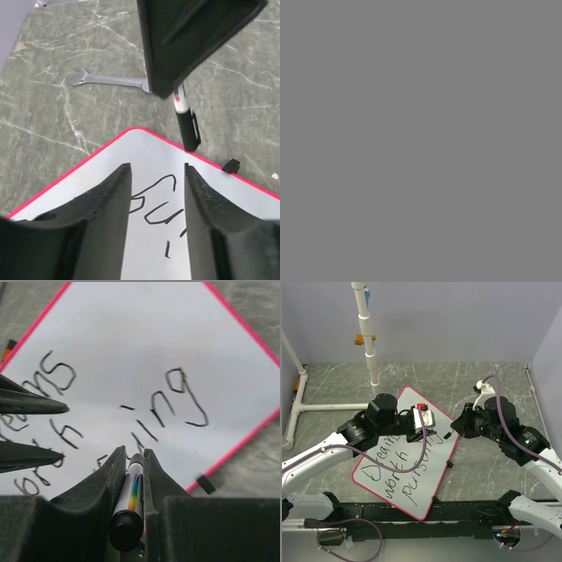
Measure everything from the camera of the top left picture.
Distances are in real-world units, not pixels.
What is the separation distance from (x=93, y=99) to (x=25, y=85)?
7.85 inches

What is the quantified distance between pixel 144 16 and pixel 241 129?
1.060ft

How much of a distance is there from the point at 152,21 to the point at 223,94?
33.6 cm

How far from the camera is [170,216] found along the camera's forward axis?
0.307 metres

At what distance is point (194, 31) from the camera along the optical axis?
0.134 metres

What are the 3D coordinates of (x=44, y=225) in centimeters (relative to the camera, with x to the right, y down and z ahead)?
(-2.3, 2.1, 6.5)

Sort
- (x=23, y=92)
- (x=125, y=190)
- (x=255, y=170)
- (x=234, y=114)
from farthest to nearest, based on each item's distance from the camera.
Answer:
1. (x=23, y=92)
2. (x=234, y=114)
3. (x=255, y=170)
4. (x=125, y=190)

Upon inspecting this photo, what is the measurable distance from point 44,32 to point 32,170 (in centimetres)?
37.0

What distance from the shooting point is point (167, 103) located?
47.1 centimetres

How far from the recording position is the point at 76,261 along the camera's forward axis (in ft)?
0.214

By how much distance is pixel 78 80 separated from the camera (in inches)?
22.33

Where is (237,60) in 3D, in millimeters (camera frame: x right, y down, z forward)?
(178, -146, 453)

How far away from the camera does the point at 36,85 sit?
61.6 centimetres

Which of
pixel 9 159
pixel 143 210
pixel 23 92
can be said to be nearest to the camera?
pixel 143 210

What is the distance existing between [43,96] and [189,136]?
0.475m

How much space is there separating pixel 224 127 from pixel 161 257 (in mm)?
235

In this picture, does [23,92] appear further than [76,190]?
Yes

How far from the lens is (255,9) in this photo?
0.383ft

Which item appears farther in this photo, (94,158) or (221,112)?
(221,112)

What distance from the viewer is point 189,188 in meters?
0.105

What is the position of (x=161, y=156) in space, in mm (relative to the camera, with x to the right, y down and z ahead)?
(32, 25, 382)

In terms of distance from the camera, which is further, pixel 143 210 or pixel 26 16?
pixel 26 16

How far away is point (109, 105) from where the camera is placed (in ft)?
1.695
